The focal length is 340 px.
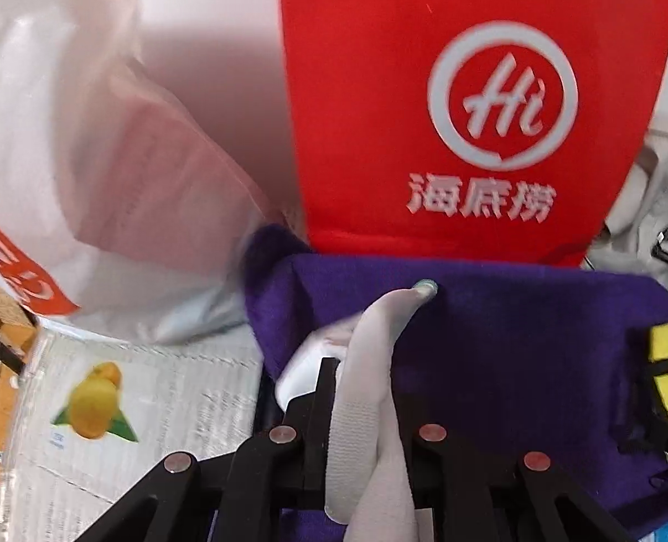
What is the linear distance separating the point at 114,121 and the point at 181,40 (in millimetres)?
164

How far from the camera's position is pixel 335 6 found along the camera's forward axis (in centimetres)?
11.9

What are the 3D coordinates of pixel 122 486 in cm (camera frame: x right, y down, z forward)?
(-14.4, 14.1, 15.9)

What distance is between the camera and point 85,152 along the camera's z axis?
0.10 m

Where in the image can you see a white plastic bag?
(55, 147)

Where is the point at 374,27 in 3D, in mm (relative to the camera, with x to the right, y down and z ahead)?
(16, -111, 125)

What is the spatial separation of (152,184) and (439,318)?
0.644ft

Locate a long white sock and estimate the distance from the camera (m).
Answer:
(371, 429), 0.076 m

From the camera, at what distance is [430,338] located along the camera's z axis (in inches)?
8.71

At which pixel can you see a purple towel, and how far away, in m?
(514, 346), 0.216 m

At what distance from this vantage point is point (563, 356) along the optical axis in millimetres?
206

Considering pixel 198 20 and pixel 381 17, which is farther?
pixel 198 20

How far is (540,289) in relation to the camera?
22.2 cm

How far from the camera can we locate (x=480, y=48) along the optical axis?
0.407 ft

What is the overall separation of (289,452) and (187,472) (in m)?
0.03

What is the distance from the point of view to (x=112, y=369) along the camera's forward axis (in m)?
0.21

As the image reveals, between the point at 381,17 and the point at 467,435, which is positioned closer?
the point at 381,17

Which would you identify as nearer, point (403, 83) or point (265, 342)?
point (403, 83)

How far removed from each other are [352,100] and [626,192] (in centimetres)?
24.1

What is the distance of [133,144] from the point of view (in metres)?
0.13
